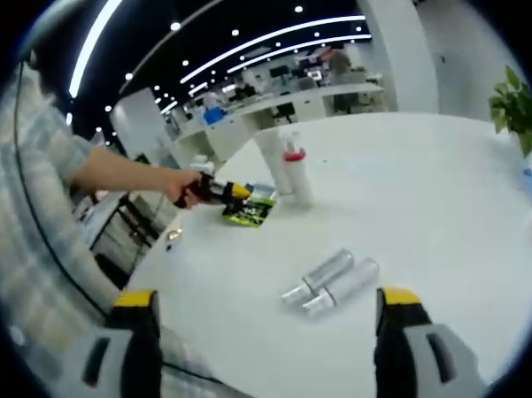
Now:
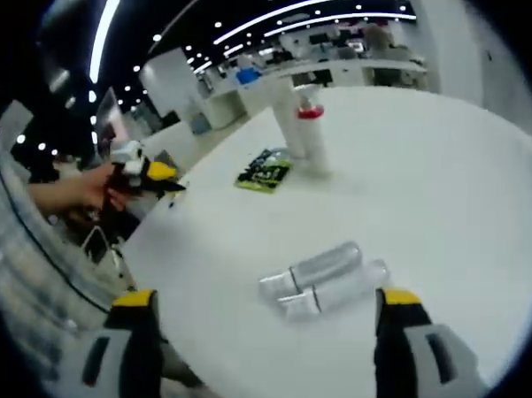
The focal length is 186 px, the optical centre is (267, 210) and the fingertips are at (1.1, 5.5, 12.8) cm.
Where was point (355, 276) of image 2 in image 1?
[354, 274]
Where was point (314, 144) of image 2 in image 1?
[300, 181]
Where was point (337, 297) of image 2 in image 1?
[345, 291]
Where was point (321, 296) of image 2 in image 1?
[335, 294]
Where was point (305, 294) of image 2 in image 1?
[322, 296]
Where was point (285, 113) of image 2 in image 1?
[274, 158]
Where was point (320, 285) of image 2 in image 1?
[331, 285]
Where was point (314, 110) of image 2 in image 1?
[298, 154]
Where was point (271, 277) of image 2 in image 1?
[292, 290]
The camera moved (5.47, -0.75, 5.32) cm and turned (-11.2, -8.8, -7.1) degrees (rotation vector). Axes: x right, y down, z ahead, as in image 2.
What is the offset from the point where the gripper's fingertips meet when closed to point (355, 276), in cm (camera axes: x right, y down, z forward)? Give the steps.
Same point in image 1: (354, 274)
Lens distortion: too large to triangulate
Depth by eye ≈ 16.5 cm
Right of the camera ≈ 8.9 cm
Down from the camera ≈ 6.7 cm
Offset = (right, down, depth) − fingertips = (8.9, 6.7, 16.5) − (1.1, 5.5, 12.8) = (7.8, 1.2, 3.7) cm
If I closed now, would that point be between the fingertips? no
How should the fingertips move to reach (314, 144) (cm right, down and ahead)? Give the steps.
Same point in image 1: (300, 181)
Lens distortion: too large to triangulate
Depth by eye ≈ 27.8 cm
Right of the camera ≈ 7.5 cm
Down from the camera ≈ -10.5 cm
Offset = (right, down, depth) − fingertips = (7.5, -10.5, 27.8) − (1.1, 5.5, 12.8) = (6.4, -16.0, 15.0) cm
If I closed now, would that point be between the fingertips? no
